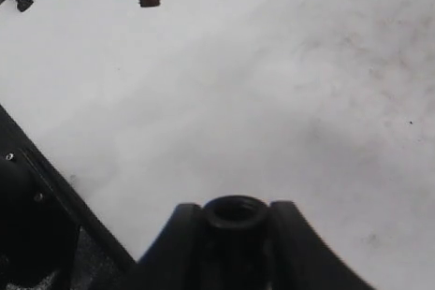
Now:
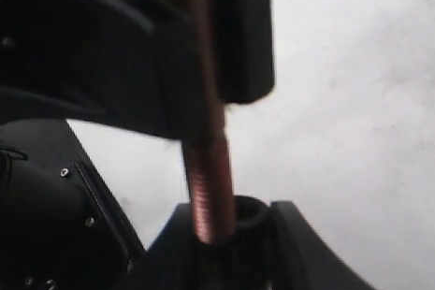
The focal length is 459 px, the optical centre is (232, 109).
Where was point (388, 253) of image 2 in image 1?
[312, 183]
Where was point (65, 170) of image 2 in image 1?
[11, 155]
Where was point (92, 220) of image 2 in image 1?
[41, 195]
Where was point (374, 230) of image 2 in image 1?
[300, 167]
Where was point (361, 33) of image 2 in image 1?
[281, 10]
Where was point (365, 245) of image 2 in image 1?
[293, 181]
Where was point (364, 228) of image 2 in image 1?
[291, 167]
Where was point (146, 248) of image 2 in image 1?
[96, 215]
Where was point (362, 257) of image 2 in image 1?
[291, 191]
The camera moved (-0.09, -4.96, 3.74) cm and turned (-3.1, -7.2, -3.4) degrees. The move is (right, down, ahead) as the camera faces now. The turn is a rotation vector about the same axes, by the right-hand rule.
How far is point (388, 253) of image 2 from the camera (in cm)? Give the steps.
Match in image 1: (312, 183)
Lens distortion: small
Without the rotation = (312, 183) rotated by (3.1, 7.2, 3.4) degrees = (368, 166)
Parallax in y = 166 - 253 = -87 px
Pixels from centre = 166 - 109 = 57 px
Depth = (focal length * move down - pixels from centre * move ahead) / parallax = (459 * (-4.96) - 57 * 3.74) / (-87) = (-2276.64 - 213.18) / (-87) = -2489.82 / (-87) = 28.6 cm
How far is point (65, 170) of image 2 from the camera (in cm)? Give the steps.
Match in image 1: (11, 155)
Lens distortion: small
Without the rotation = (11, 155) rotated by (3.1, 7.2, 3.4) degrees = (77, 118)
Parallax in y = 118 - 170 = -52 px
Pixels from centre = 118 - 109 = 9 px
Depth = (focal length * move down - pixels from centre * move ahead) / parallax = (459 * (-4.96) - 9 * 3.74) / (-52) = (-2276.64 - 33.66) / (-52) = -2310.3 / (-52) = 44.4 cm
